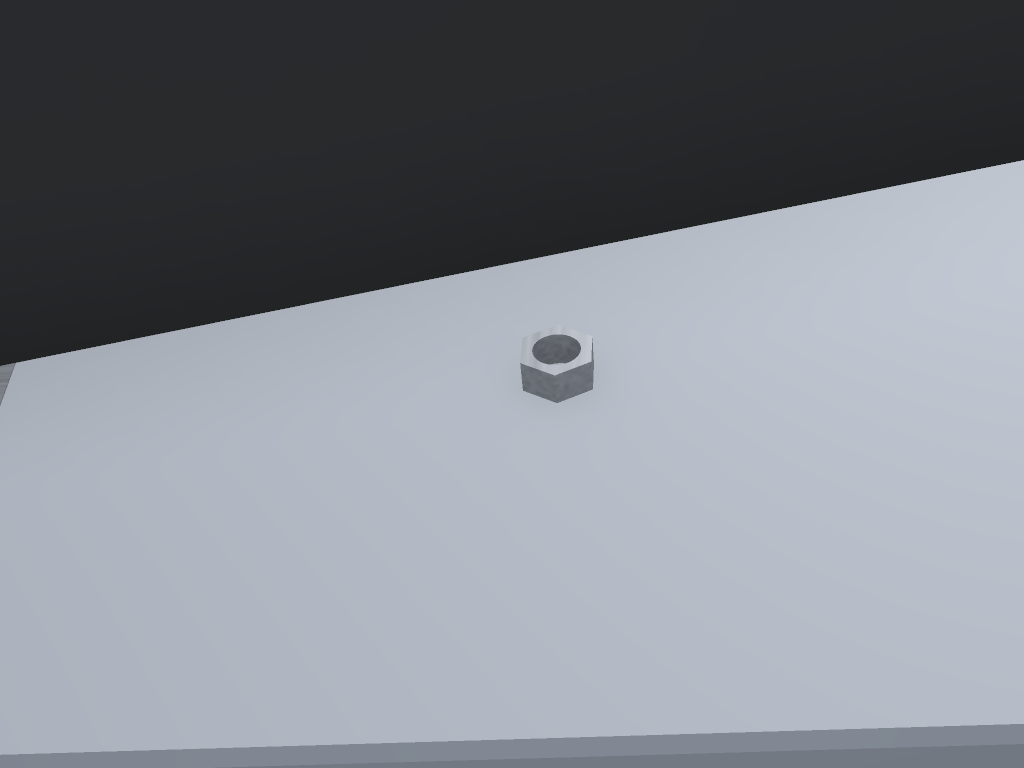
camera to the nut @ [554, 352] distance pls
Answer in inches. A rough figure will do. Number only. 12
What is the direct line distance between pixel [750, 175] and pixel [404, 129] (inches)? A rough figure will do. Number only. 3
Is it more than 5.9 in from the camera to pixel [404, 129]? (yes/no) Yes.
distance pixel [964, 161] and the nut @ [554, 352]
Answer in inches. A rough figure will do. Number only. 4
For this image, determine the depth of pixel [750, 175]. Answer in inches. A rough figure will do. Number only. 13
between pixel [964, 161] and pixel [176, 633] which is further from camera pixel [964, 161]
Is it more than 6.5 in from the camera to pixel [781, 128]? (yes/no) Yes.
Between pixel [832, 51] and pixel [176, 633], what's the distance (inches)? A rough figure will do. Number only. 7
